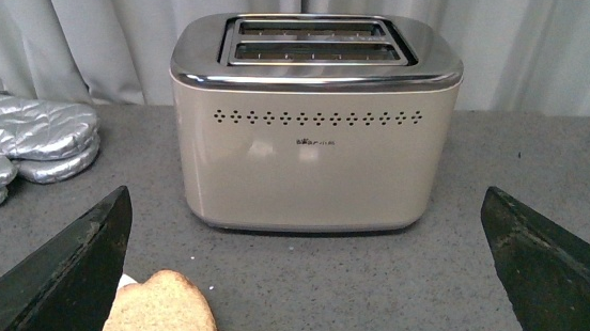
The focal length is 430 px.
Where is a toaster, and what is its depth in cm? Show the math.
Pixel: (313, 117)
Edge pixels: (177, 122), (448, 122)
Size in pixels = 448 - 177 = 271 px
Physical size: about 22.9 cm
Distance from the camera = focal length * physical size / size in pixels = 430 * 22.9 / 271 = 36.3 cm
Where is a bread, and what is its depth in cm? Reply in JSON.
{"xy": [161, 315], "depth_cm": 32.2}
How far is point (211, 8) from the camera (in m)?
0.560
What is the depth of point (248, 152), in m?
0.363
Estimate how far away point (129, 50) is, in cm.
62.0
